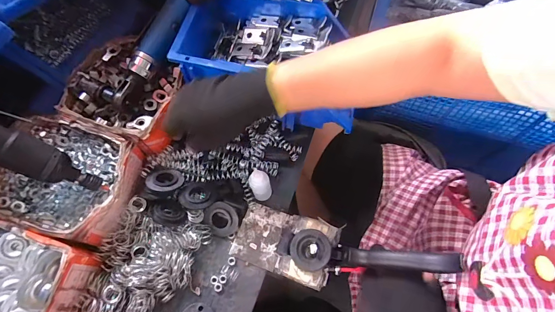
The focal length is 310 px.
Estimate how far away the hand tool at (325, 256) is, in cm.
34.7
